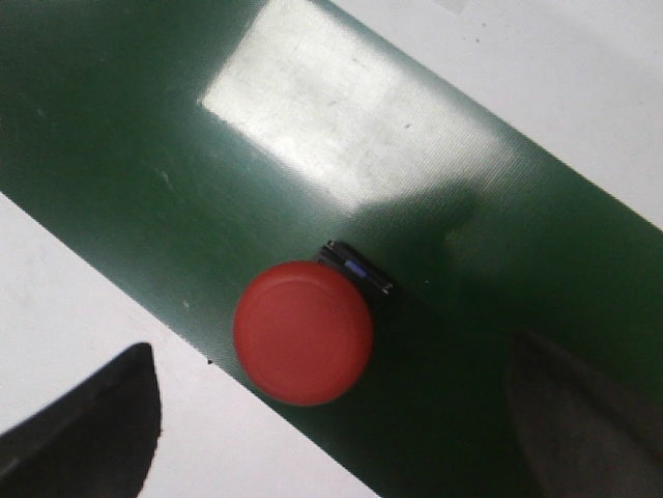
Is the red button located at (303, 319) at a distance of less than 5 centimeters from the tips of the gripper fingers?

Yes.

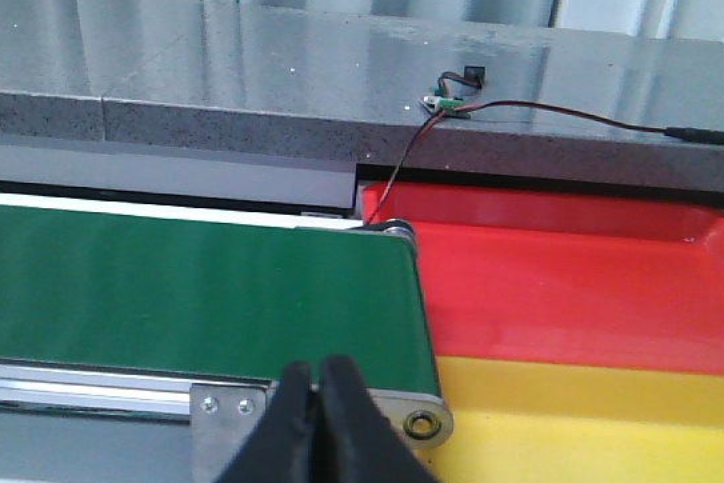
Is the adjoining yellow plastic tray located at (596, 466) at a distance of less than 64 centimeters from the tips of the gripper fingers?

Yes.

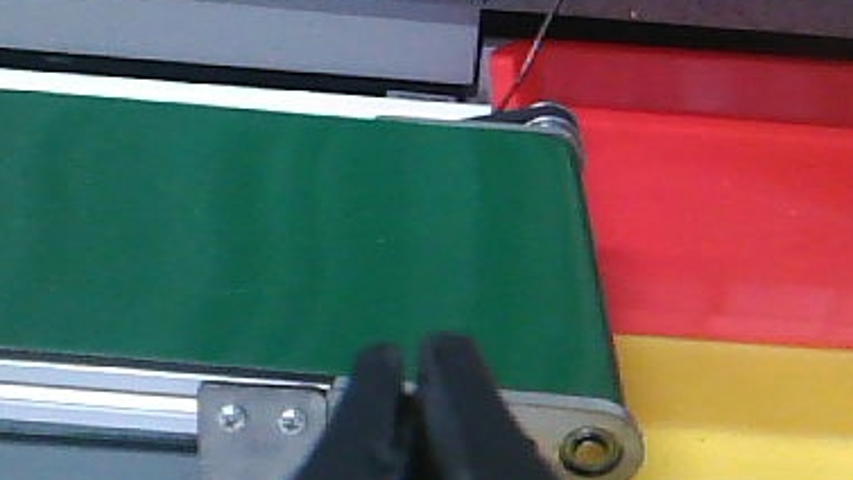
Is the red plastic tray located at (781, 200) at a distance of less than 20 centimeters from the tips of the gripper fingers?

No.

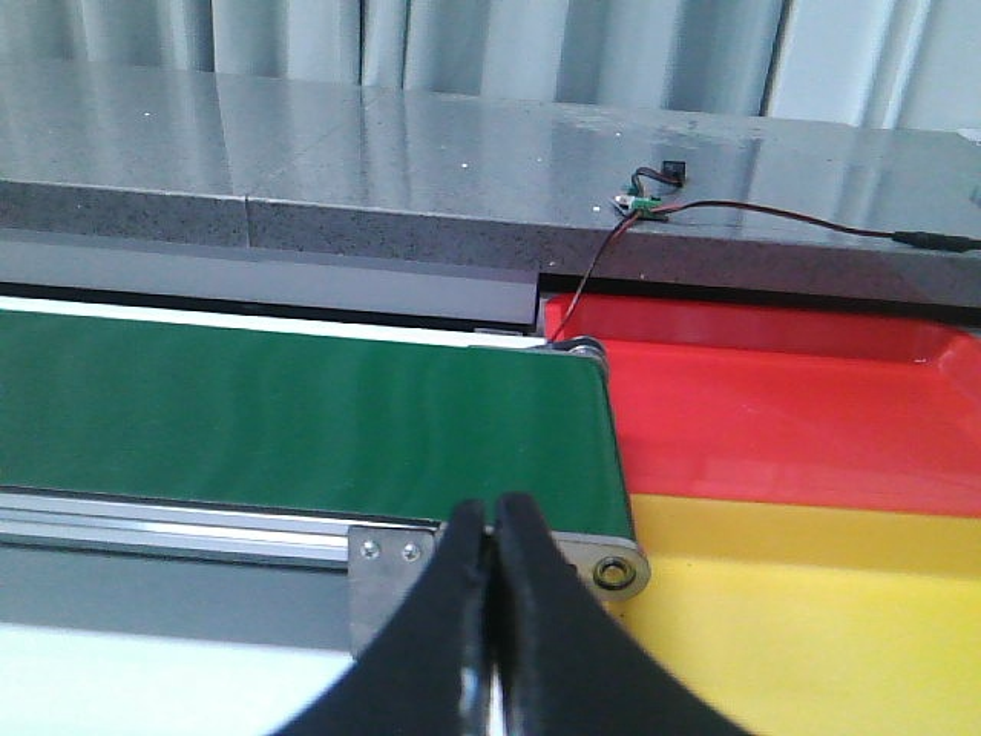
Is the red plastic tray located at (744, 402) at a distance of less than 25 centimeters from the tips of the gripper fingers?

No.

